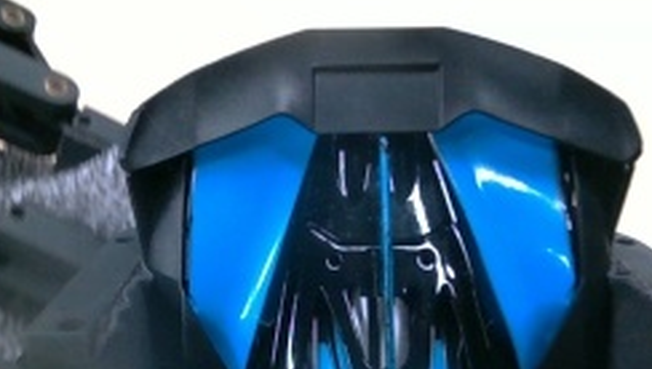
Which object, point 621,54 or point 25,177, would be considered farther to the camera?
point 621,54

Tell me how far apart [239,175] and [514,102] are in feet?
0.117

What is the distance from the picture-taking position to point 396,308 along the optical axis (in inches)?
2.84

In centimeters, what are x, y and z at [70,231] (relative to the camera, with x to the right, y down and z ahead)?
(-4.8, 0.9, 10.7)

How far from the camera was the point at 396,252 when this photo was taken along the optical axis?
2.88 inches

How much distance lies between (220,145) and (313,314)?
2.5 centimetres

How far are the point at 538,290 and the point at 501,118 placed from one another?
0.85 inches

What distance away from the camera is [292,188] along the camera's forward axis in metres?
0.075

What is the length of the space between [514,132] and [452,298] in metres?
0.022

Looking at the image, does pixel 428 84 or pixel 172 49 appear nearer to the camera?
pixel 428 84

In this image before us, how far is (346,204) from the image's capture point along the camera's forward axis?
7.5 centimetres

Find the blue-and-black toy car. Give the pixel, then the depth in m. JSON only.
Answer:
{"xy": [378, 306], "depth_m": 0.072}

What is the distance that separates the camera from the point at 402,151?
2.94 inches

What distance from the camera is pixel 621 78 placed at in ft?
0.941

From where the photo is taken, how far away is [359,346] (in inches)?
2.81

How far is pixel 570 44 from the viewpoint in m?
0.307

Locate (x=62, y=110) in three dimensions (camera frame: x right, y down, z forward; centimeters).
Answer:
(-5.7, -1.6, 12.5)

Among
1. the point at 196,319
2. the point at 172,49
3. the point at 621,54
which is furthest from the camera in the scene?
the point at 172,49
